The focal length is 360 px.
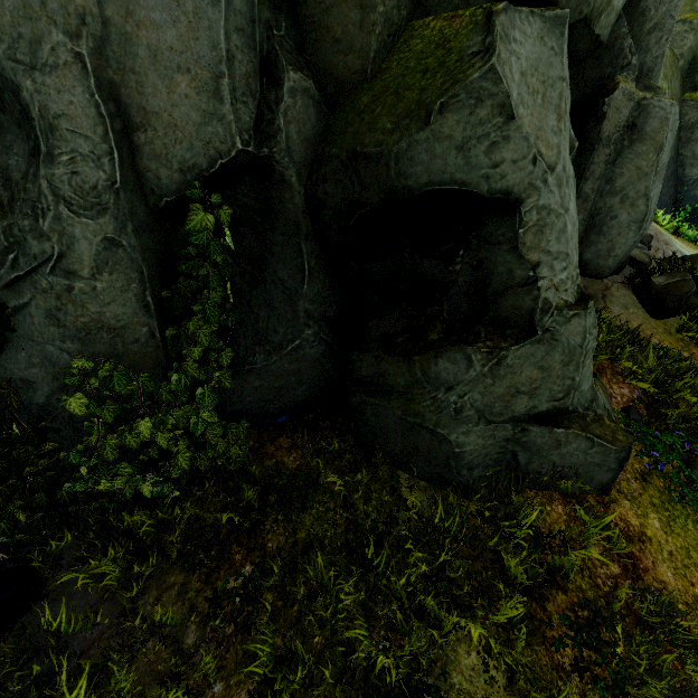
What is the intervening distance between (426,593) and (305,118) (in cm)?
437

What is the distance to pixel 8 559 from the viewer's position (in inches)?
137

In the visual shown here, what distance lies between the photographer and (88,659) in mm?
2750

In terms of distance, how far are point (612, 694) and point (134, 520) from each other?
14.5ft

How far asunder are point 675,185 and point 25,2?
16.6 m

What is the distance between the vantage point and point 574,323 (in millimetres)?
3285

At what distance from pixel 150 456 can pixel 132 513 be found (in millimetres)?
594

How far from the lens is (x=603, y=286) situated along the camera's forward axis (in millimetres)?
6621

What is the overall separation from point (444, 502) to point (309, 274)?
112 inches

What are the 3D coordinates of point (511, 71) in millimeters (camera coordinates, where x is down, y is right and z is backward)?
(-2152, 1260, -2796)

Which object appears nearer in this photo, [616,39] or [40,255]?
[40,255]

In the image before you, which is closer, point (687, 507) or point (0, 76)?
point (0, 76)

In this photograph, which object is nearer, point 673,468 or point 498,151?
point 498,151

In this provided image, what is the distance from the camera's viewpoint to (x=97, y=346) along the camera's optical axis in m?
3.23

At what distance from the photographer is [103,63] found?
250 cm

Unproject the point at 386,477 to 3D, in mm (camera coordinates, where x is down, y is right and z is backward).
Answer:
(1551, 452, -4321)

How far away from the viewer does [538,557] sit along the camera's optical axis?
3.54 metres

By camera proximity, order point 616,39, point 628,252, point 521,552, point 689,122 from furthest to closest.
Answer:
1. point 689,122
2. point 628,252
3. point 616,39
4. point 521,552

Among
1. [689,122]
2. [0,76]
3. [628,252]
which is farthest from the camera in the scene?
[689,122]

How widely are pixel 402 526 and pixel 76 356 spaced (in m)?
3.52

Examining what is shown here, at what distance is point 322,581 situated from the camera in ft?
11.4

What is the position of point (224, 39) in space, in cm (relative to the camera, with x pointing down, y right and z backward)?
(-229, -92, -266)

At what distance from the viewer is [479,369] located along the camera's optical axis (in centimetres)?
345
